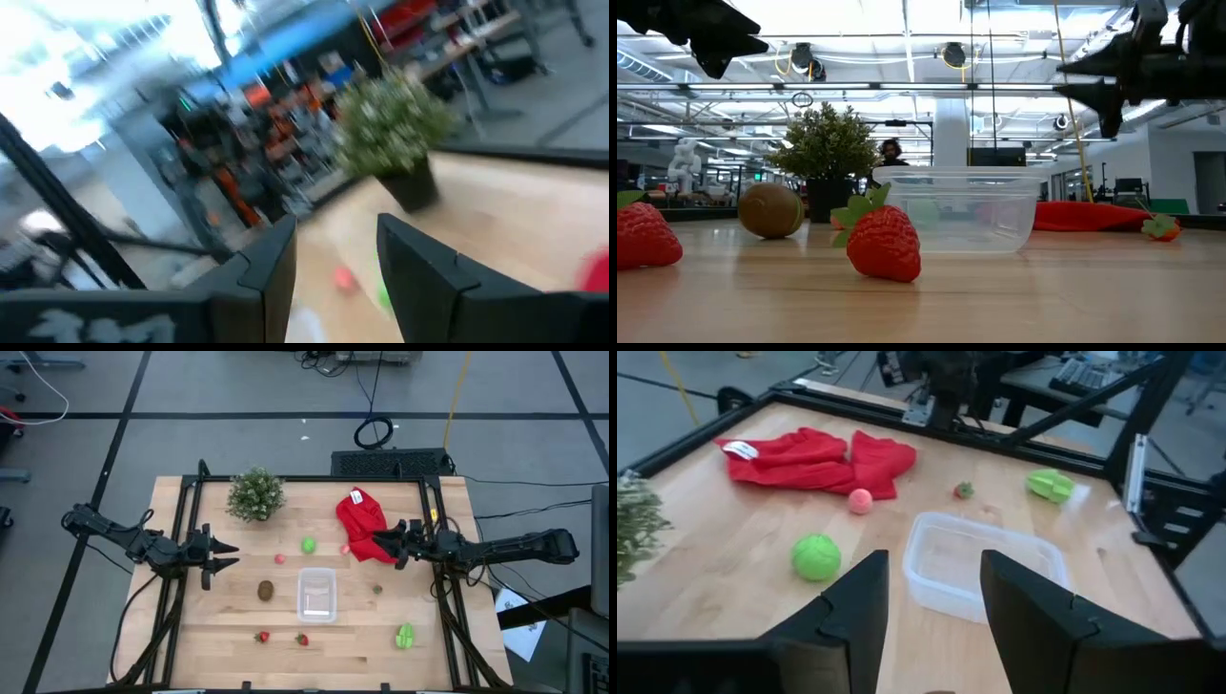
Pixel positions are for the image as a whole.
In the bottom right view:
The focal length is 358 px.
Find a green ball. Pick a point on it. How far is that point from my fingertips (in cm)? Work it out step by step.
Where the fingertips would meet: pixel (938, 569), depth: about 11.0 cm
Green ball: pixel (817, 557), depth: about 37.0 cm
Forward = object depth - fingertip depth = 37.0 - 11.0 = 26.0 cm
Right of the fingertips: about -10.1 cm
Down from the fingertips: about 3.3 cm
Straight-line distance = sqrt(forward^2 + right^2 + down^2) = sqrt(26.0^2 + (-10.1)^2 + 3.3^2) = 28.1 cm
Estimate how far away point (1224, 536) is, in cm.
203.5
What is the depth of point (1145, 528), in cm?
58.0
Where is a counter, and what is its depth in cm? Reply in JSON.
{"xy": [716, 520], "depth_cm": 43.6}
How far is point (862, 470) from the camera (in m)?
0.531
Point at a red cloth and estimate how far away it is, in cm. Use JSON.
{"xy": [814, 461], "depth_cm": 54.6}
